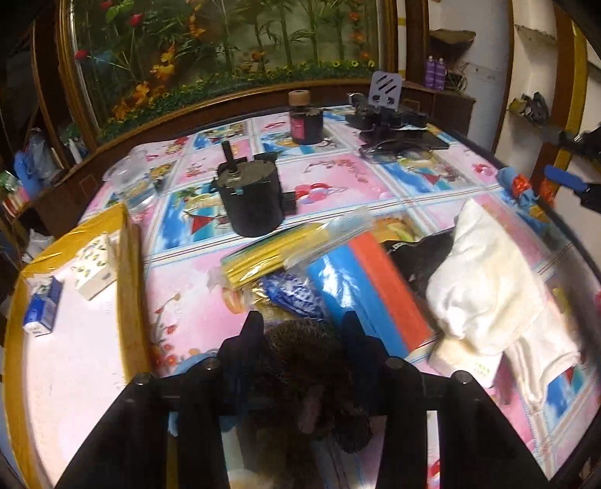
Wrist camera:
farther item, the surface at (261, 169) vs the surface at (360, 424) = The surface at (261, 169)
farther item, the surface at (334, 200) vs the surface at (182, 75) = The surface at (182, 75)
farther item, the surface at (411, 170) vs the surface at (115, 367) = The surface at (411, 170)
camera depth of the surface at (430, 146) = 35 cm
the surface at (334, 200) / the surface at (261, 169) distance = 9 cm
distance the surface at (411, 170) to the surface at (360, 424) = 32 cm
